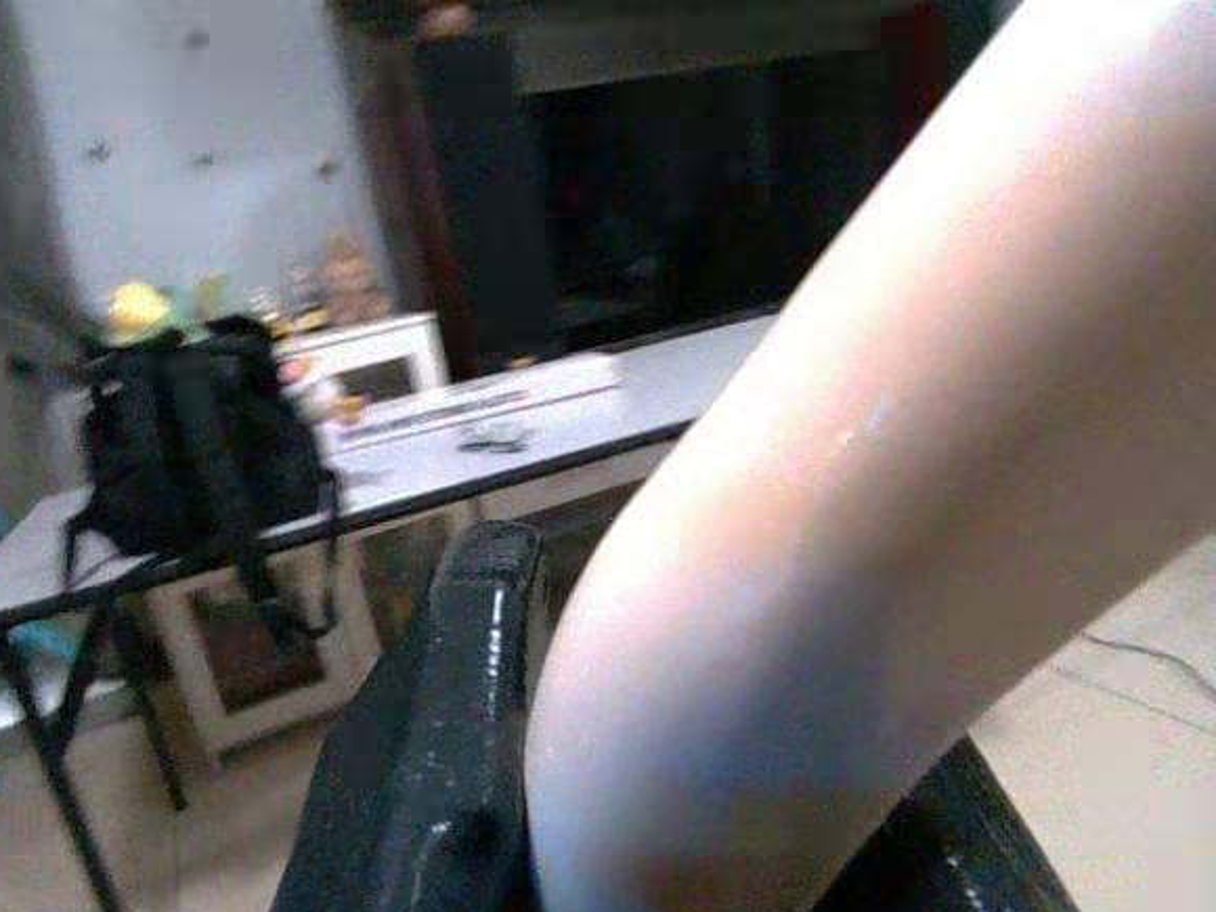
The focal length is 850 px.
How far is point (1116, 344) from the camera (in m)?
0.051
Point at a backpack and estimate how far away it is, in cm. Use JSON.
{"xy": [202, 460], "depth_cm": 89.7}
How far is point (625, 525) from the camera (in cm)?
6.4
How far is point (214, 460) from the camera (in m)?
0.898
